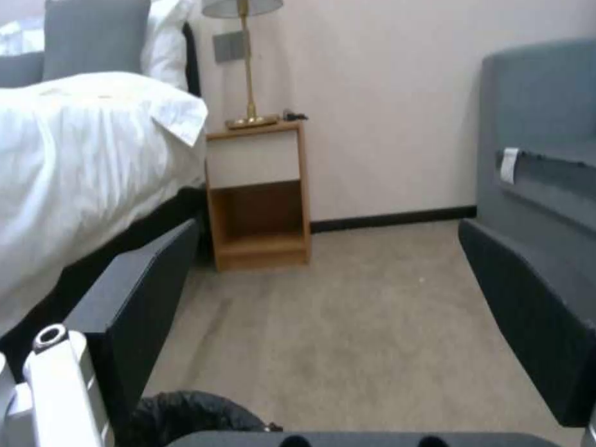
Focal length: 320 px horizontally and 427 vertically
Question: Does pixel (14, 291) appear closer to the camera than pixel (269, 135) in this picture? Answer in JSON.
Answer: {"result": true}

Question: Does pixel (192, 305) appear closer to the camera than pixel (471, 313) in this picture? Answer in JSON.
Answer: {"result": false}

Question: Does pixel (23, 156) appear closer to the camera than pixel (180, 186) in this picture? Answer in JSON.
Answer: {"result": true}

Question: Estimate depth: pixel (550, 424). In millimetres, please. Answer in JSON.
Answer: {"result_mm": 599}

